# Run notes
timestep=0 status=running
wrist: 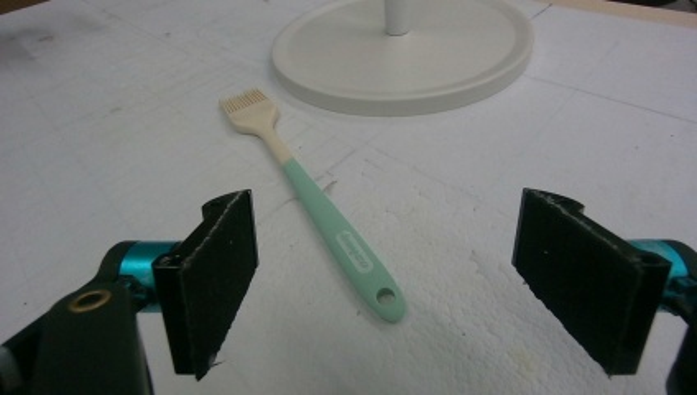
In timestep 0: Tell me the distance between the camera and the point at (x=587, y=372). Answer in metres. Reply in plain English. Looks like 0.12 meters.
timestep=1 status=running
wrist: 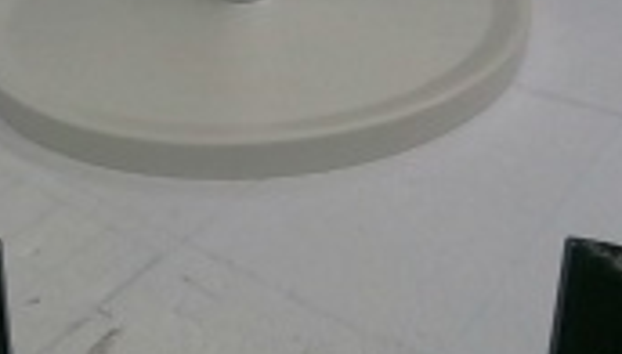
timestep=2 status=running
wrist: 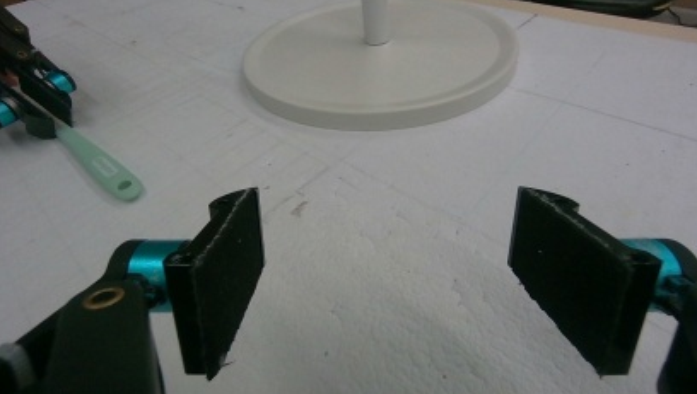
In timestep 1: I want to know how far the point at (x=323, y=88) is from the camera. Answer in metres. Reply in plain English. Roughly 0.25 meters.
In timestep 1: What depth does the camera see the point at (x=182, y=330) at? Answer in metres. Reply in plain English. About 0.18 meters from the camera.
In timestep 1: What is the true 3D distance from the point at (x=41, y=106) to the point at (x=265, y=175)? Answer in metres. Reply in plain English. It comes to 0.08 meters.
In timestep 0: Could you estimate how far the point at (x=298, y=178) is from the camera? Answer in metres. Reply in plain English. It's roughly 0.19 meters from the lens.
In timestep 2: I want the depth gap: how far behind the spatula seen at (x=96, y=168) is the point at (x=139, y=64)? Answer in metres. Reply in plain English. Something like 0.11 meters.
